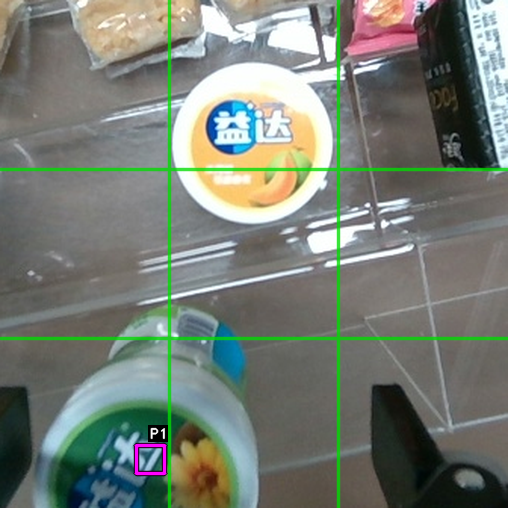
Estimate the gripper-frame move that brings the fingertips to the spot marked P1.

Left by 1.2 cm, down by 0.8 cm and back by 1.8 cm

